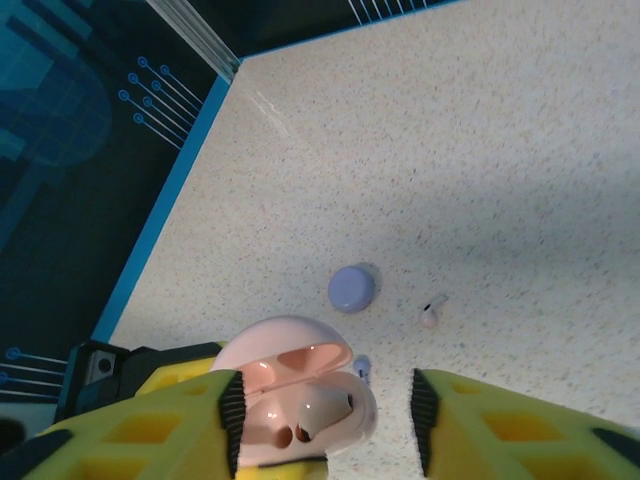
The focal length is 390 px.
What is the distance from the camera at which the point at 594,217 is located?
1.070ft

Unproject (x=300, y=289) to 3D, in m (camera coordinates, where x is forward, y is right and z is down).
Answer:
(0.458, -0.024, 0.053)

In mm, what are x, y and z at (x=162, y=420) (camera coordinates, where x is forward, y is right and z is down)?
(69, -28, 31)

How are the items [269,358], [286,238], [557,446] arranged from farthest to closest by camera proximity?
[286,238]
[269,358]
[557,446]

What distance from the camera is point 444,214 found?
400mm

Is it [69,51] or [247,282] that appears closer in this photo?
[247,282]

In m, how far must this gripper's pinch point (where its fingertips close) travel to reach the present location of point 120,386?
0.09

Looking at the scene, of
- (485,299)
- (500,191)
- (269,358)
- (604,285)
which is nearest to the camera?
(269,358)

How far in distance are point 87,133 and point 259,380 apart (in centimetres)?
67.4

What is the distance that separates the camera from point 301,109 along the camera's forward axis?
1.987 ft

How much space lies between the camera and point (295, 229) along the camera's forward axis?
0.50 metres

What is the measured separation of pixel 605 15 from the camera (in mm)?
399

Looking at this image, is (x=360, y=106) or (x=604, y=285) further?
(x=360, y=106)

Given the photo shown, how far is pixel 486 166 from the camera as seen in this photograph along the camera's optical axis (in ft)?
1.31

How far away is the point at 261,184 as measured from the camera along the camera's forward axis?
22.79 inches

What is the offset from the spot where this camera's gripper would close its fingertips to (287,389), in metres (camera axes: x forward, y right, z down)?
(0.030, -0.012, 0.011)

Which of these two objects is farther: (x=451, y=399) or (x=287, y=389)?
(x=287, y=389)

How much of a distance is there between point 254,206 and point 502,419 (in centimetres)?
52.1

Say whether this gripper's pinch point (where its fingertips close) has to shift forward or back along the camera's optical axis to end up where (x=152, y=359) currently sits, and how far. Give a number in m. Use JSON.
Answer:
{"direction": "forward", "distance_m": 0.055}

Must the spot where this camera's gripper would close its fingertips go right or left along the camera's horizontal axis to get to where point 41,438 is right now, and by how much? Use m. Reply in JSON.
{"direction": "left", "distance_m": 0.045}

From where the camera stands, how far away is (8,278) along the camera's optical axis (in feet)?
1.89

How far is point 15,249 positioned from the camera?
57.9 centimetres

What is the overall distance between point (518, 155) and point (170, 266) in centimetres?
50.5

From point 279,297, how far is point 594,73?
40.3 cm

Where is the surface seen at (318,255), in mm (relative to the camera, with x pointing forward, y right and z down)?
(465, -4, 14)

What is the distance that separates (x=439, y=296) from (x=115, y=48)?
0.67 meters

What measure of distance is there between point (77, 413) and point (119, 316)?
0.56 metres
